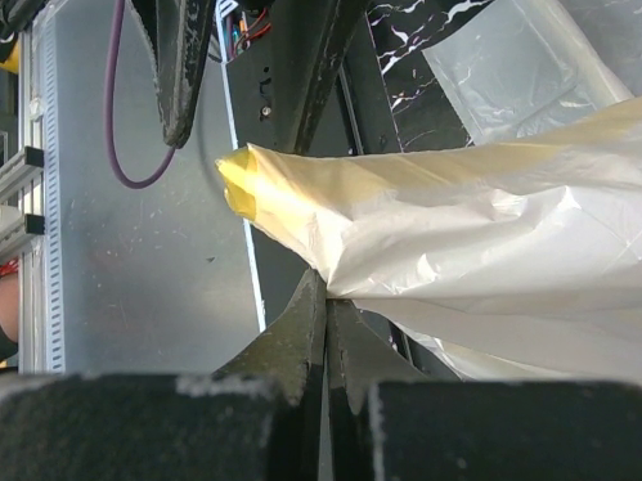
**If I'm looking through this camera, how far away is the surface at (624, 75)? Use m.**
about 0.305 m

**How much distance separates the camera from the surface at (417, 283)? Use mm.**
about 118 mm

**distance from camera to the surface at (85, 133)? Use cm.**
about 68.7 cm

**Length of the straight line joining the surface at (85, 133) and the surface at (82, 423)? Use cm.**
about 73.9 cm

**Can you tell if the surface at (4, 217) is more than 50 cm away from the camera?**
yes

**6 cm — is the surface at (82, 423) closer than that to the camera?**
yes

